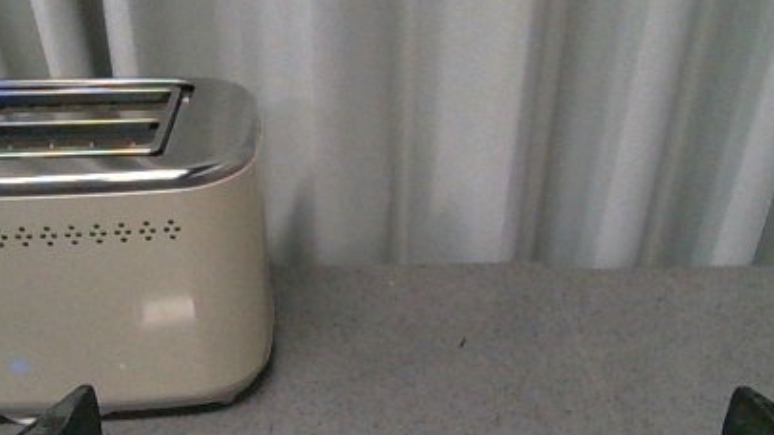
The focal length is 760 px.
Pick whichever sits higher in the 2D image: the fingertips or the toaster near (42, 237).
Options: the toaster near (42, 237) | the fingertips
the toaster near (42, 237)
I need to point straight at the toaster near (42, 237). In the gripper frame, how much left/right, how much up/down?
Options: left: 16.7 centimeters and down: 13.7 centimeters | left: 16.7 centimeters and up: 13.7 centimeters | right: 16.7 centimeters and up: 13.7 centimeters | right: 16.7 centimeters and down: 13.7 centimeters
left: 16.7 centimeters and down: 13.7 centimeters
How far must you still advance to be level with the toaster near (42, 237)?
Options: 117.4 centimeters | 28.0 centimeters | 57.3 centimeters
28.0 centimeters
